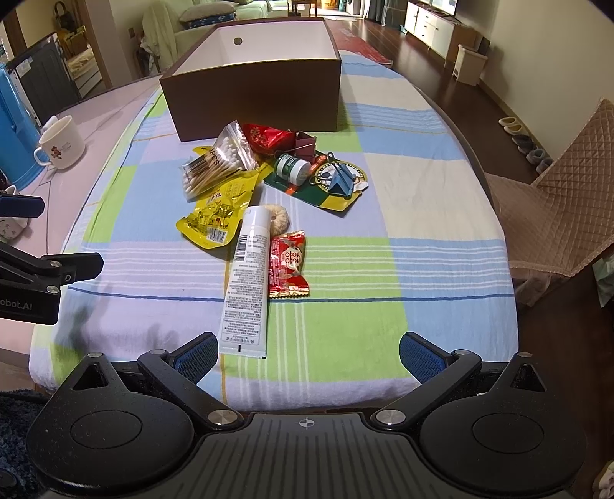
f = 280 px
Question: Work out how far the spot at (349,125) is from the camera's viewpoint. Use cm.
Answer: about 41.0 cm

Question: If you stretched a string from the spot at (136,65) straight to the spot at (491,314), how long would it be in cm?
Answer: about 265.9 cm

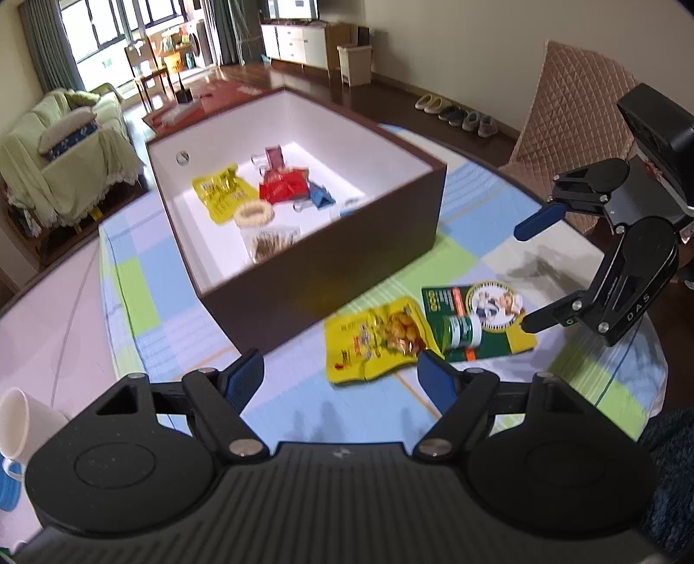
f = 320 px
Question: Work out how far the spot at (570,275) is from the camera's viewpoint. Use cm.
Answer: about 34.0 cm

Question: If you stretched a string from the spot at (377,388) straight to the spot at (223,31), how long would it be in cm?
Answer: about 463.3 cm

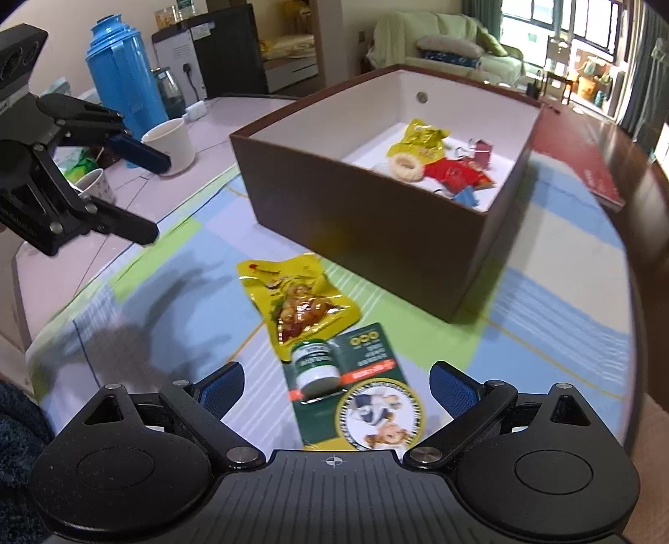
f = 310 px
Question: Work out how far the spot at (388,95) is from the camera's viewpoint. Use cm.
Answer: about 43.0 cm

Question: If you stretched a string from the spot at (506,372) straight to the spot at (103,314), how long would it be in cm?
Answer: about 42.6 cm

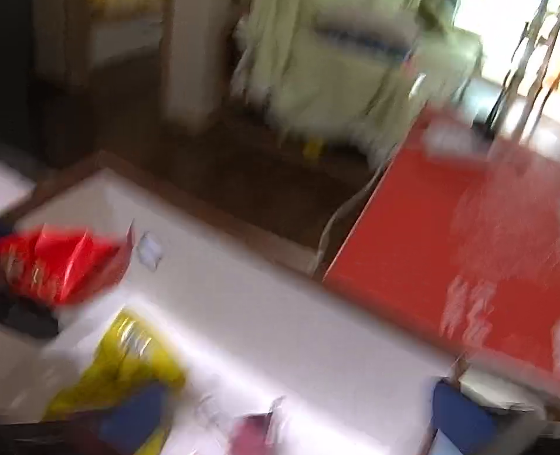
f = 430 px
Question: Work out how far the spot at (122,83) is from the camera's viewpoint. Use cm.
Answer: about 262.1 cm

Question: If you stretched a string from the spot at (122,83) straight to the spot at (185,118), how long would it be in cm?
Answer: about 79.5 cm

